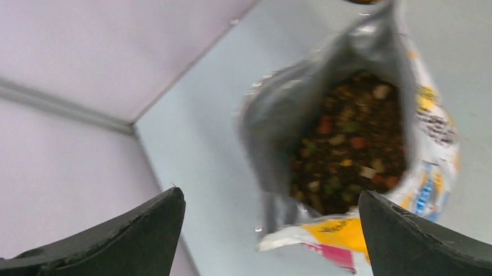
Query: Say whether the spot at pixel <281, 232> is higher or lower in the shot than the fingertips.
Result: lower
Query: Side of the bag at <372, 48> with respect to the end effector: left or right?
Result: right
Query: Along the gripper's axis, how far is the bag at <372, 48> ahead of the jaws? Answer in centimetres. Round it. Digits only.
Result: 18
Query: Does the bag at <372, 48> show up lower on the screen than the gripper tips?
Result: no
